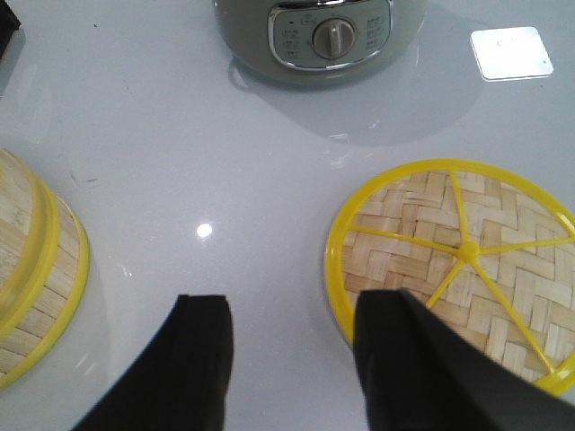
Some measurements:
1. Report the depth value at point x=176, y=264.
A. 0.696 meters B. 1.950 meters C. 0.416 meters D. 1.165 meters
C
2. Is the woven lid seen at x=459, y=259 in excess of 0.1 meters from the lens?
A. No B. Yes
B
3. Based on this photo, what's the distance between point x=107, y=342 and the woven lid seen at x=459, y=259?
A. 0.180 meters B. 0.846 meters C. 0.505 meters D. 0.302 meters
D
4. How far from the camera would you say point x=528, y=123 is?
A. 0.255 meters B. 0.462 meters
B
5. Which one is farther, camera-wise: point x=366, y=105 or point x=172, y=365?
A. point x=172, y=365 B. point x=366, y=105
B
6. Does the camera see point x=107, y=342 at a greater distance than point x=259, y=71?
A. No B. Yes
A
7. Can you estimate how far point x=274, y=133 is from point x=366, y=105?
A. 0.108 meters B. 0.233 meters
A
